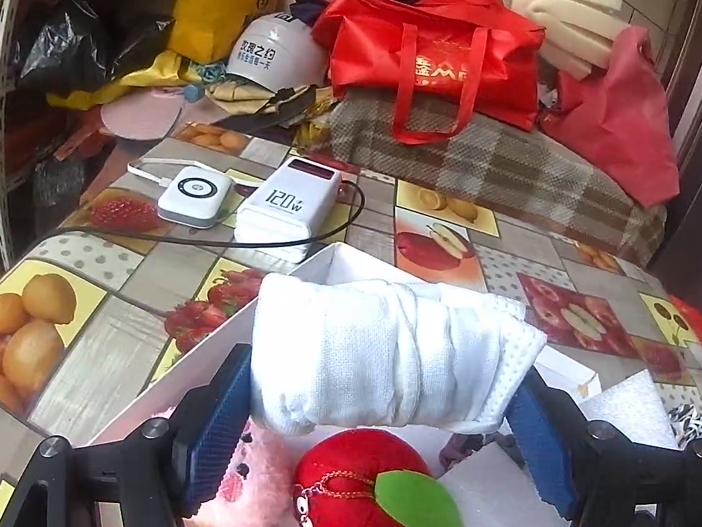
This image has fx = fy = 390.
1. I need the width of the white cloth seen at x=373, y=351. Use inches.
Around 1.5in, I'd say.
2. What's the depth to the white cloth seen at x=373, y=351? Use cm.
I'd estimate 9.1cm.
